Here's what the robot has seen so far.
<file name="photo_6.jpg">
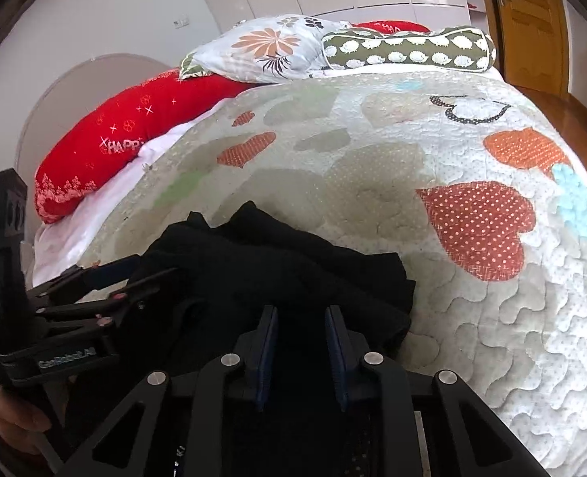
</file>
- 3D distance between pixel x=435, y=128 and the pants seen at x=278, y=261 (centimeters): 22.6
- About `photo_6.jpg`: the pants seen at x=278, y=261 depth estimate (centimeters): 13.1
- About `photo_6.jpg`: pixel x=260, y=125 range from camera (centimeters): 38.0
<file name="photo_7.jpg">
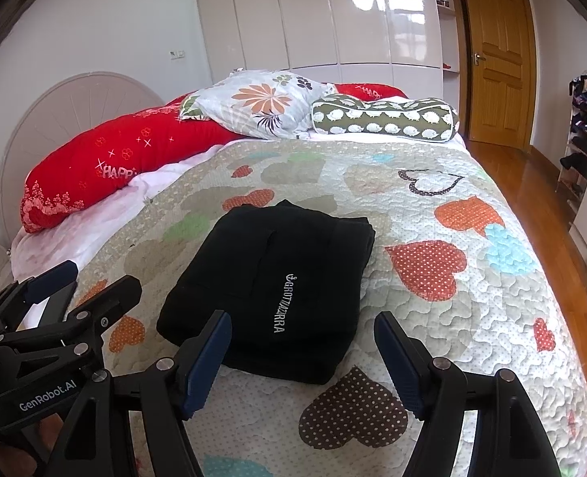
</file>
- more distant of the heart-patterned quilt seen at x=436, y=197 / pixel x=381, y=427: heart-patterned quilt seen at x=436, y=197
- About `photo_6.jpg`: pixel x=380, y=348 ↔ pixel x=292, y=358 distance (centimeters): 4.4
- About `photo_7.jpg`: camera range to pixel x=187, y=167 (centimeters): 63.3
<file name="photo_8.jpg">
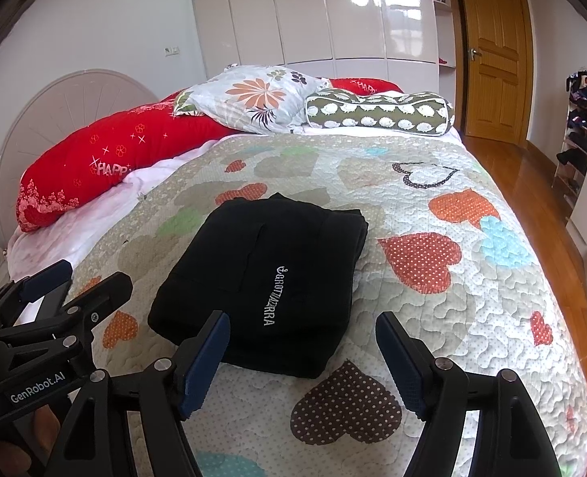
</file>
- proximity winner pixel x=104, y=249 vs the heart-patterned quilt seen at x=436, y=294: heart-patterned quilt seen at x=436, y=294
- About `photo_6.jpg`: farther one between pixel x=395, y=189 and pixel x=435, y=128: pixel x=435, y=128
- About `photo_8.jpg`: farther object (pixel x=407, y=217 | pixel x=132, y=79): pixel x=132, y=79
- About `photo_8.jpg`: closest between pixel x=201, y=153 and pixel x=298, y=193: pixel x=298, y=193
